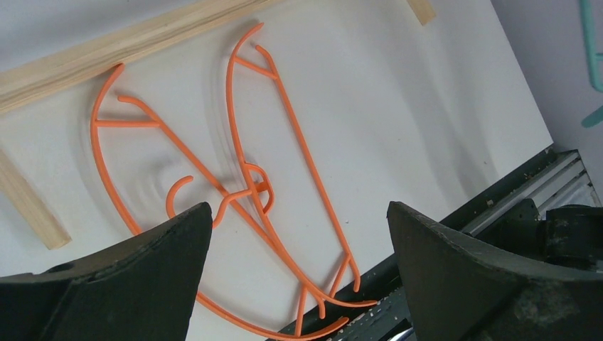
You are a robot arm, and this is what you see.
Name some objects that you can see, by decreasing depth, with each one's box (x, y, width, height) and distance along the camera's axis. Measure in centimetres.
- orange plastic hanger: [90, 26, 285, 314]; 35.9 cm
- wooden strip: [0, 0, 279, 114]; 28.5 cm
- wooden strip: [0, 148, 71, 101]; 26.8 cm

